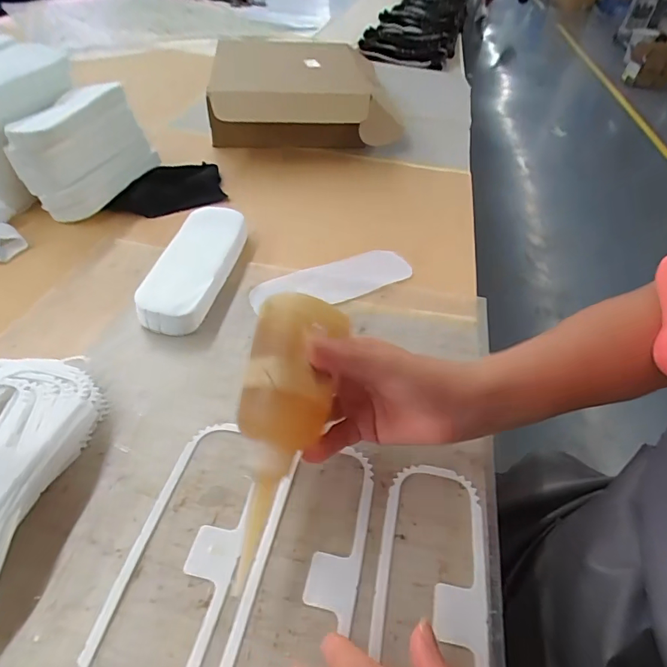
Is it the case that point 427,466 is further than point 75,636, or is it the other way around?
point 427,466

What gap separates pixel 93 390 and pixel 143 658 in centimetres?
19.4

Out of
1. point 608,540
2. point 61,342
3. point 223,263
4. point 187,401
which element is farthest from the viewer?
point 223,263

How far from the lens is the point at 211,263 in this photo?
48.4cm

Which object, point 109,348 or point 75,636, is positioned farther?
point 109,348

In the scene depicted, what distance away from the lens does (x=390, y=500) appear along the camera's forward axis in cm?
32.6

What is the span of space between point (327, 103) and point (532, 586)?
675 millimetres

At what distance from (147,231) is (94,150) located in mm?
118

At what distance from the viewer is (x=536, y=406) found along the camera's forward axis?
33.3 cm

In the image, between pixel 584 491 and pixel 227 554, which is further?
pixel 584 491

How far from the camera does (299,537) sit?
306 mm

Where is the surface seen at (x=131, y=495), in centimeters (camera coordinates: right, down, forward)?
(-14.6, 11.7, 32.0)

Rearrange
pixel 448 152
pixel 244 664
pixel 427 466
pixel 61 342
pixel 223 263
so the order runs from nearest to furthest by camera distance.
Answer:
pixel 244 664 → pixel 427 466 → pixel 61 342 → pixel 223 263 → pixel 448 152

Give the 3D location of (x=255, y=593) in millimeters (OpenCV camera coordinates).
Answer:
(-49, 164, 280)

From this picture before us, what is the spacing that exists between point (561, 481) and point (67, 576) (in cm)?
43.2

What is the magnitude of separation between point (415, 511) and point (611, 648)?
0.426ft

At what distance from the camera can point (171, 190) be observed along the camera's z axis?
608 millimetres

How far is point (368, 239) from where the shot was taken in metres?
0.964

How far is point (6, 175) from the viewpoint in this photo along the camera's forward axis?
524 millimetres

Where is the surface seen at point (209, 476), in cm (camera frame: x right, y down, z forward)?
(-9.3, 10.8, 33.4)

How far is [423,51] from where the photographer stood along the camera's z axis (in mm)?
1135

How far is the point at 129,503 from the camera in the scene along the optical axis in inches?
12.45

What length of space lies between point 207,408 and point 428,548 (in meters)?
0.206
